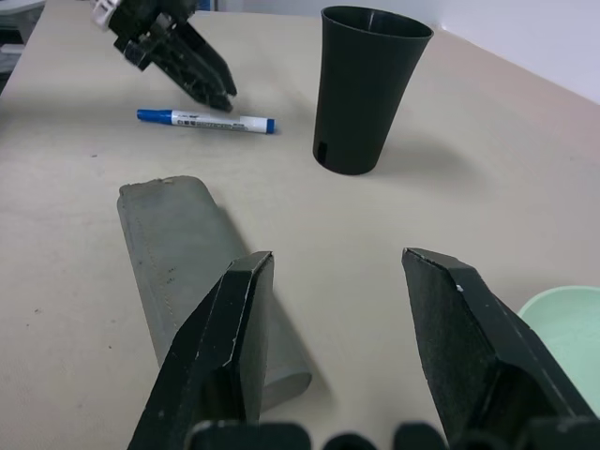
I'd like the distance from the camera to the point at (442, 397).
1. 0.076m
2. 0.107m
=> 1. 0.076m
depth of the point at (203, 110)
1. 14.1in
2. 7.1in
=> 1. 14.1in
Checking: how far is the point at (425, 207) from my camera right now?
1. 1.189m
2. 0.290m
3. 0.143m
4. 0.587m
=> 2. 0.290m
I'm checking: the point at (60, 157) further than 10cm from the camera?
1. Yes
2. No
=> 1. Yes
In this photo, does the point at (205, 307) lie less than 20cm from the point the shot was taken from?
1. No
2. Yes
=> 2. Yes
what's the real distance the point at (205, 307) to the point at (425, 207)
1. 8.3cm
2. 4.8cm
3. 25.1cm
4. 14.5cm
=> 3. 25.1cm
